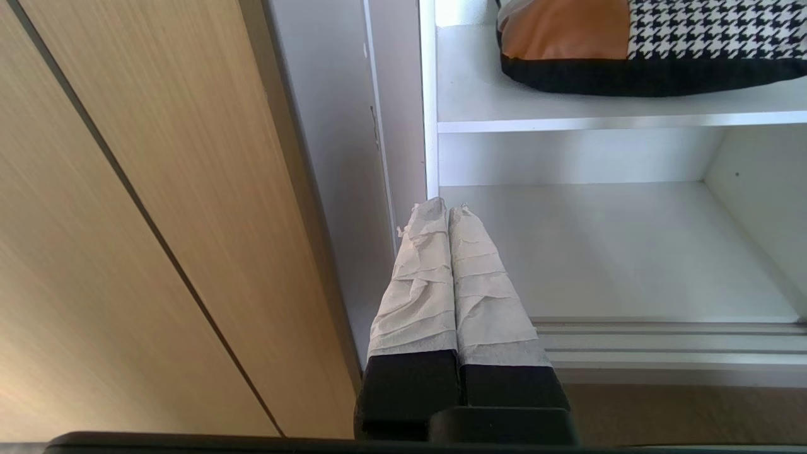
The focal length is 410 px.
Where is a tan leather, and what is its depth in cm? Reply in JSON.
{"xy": [558, 29], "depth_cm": 55.0}
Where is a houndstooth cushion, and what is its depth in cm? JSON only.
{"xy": [682, 29], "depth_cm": 52.0}
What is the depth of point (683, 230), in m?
0.989
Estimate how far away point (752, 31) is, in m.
0.504
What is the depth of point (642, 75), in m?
0.548
